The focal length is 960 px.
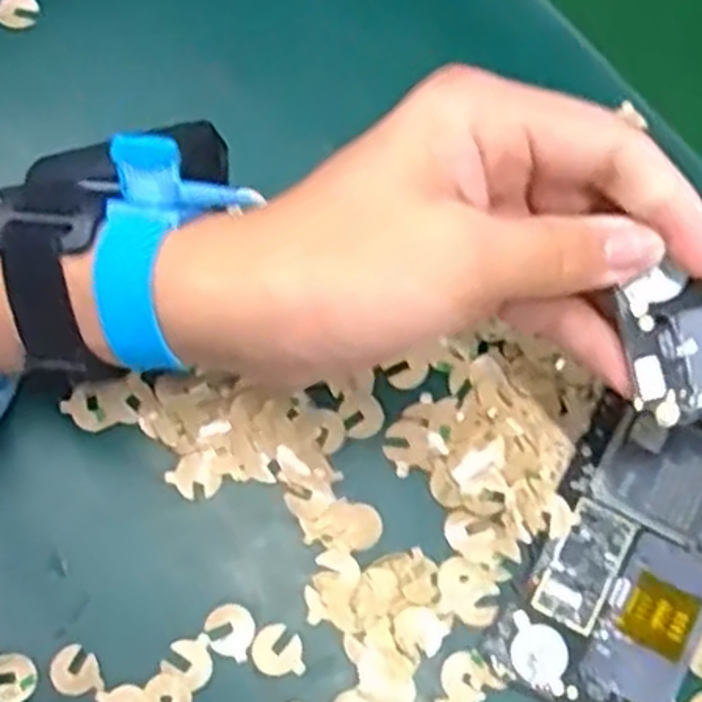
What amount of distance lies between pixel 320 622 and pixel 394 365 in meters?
0.101

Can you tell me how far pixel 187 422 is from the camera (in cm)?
36.0

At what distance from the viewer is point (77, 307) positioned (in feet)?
0.952

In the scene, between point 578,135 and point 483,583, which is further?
point 483,583

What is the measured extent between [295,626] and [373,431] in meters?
0.078

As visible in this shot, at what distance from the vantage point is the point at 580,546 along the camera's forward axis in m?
0.355

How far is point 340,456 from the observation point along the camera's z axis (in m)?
0.362

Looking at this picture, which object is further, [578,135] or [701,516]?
[701,516]

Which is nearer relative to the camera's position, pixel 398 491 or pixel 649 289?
pixel 649 289

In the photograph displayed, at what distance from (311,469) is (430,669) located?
0.084 metres

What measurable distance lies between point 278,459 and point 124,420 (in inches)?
2.40

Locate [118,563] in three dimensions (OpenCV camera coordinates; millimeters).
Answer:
(-86, 79, 345)

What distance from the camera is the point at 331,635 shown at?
1.123 feet

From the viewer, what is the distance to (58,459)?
35.5 centimetres

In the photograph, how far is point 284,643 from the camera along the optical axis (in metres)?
0.338

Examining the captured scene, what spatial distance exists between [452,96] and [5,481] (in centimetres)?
21.2

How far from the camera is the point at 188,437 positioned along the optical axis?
0.357m

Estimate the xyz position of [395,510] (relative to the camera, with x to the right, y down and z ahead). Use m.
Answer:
(0.016, 0.061, 0.359)

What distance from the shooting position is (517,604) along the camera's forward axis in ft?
1.140

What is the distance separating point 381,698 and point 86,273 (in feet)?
0.589

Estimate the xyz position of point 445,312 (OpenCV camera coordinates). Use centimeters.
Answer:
(2.6, -1.0, 27.6)
